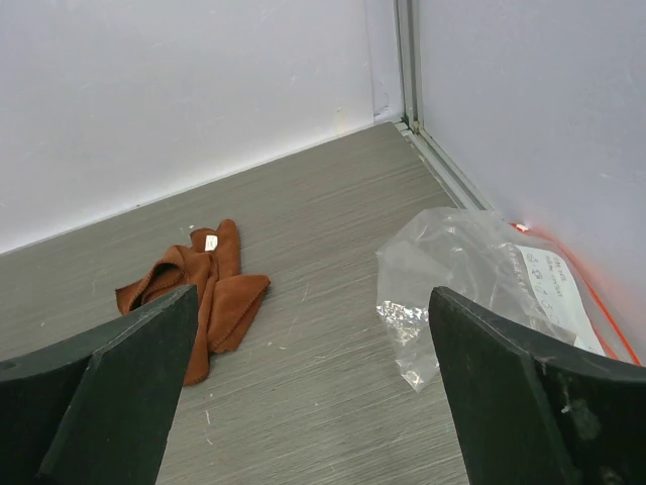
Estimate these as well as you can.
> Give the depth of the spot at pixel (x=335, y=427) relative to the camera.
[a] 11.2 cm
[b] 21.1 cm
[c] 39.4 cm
[c]
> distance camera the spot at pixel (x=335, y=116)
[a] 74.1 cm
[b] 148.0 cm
[a]
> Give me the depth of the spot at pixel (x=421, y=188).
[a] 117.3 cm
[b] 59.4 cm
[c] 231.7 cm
[b]
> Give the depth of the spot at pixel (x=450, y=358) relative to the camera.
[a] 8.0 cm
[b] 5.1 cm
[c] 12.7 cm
[c]
